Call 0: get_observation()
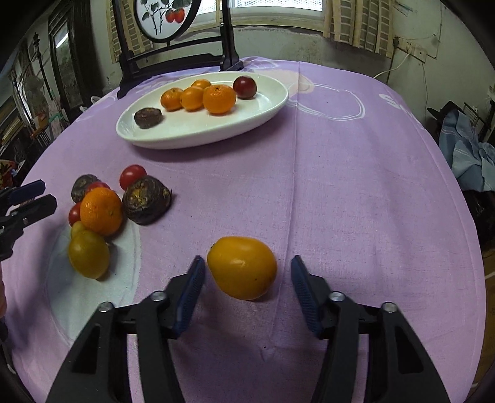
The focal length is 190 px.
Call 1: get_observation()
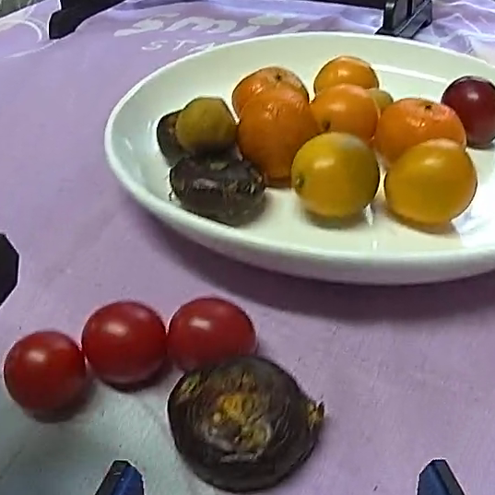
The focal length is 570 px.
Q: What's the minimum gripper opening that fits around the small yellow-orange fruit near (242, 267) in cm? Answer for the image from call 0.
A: Something like 3.9 cm.
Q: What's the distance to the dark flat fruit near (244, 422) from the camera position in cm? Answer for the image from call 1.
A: 16.5 cm, roughly.
